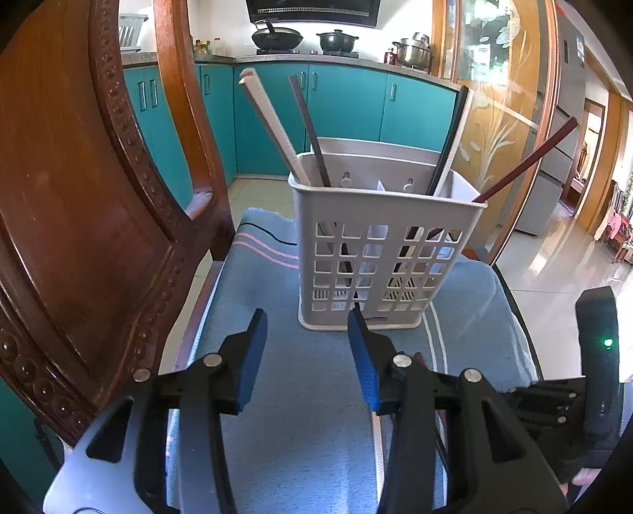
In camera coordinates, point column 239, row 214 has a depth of 114.2 cm.
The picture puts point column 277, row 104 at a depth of 114.1 cm.
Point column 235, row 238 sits 28.8 cm from the camera.
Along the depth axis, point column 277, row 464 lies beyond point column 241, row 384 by 6.6 cm.
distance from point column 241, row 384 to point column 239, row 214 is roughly 114.1 cm
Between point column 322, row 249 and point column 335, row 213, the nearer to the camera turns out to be point column 335, row 213.
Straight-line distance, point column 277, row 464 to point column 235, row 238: 24.6 cm.
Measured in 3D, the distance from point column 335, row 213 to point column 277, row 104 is 128.5 cm.
